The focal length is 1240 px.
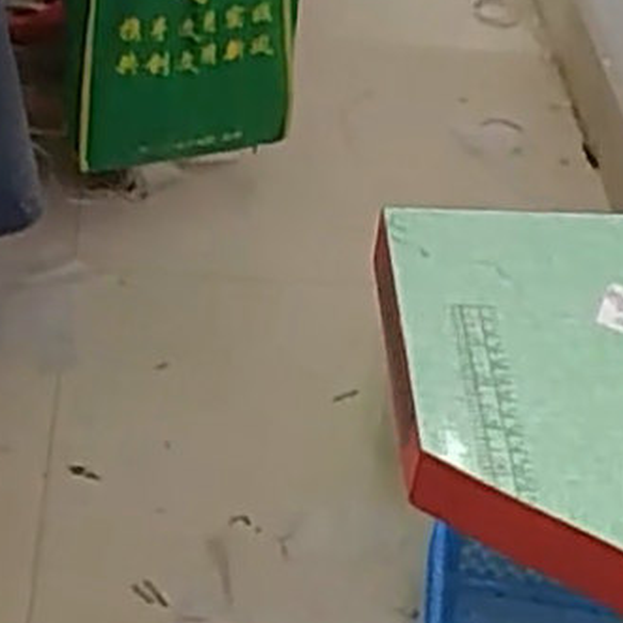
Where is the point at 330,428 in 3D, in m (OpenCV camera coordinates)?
(0.023, 0.139, 1.501)

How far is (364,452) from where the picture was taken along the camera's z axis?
1.475m

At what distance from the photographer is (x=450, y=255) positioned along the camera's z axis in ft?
2.074

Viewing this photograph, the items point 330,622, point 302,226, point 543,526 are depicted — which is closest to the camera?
point 543,526

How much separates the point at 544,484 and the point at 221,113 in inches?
43.42

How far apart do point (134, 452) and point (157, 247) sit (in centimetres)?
33.6

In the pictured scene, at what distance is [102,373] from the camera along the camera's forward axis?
1536mm

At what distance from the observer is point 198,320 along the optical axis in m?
1.610

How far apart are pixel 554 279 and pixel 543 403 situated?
88mm

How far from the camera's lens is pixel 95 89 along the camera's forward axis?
1.534 metres

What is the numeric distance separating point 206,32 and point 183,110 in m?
0.109

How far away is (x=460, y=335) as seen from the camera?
0.597 m

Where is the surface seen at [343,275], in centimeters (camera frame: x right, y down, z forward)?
(4.4, -4.9, 168.8)

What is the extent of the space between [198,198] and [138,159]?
18.0 cm

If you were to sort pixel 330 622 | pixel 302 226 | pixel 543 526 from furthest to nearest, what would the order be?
1. pixel 302 226
2. pixel 330 622
3. pixel 543 526

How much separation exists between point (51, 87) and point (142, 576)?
69.9 centimetres

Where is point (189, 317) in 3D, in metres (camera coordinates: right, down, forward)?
(-0.158, 0.006, 1.612)

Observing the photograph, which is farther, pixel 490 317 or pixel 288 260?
pixel 288 260

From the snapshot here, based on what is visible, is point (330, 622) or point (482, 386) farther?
point (330, 622)

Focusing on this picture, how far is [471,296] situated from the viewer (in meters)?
0.616

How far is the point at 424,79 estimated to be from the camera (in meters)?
2.071

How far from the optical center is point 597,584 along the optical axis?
0.539 m
